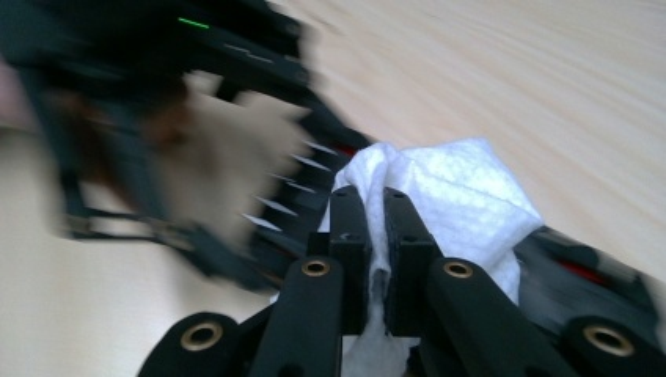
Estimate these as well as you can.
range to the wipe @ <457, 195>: 3.6 inches
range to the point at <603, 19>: 10.6 inches
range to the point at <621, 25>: 10.3 inches
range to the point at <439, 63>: 9.6 inches
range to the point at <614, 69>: 9.0 inches
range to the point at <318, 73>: 9.7 inches
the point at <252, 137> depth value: 8.1 inches
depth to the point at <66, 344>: 5.4 inches
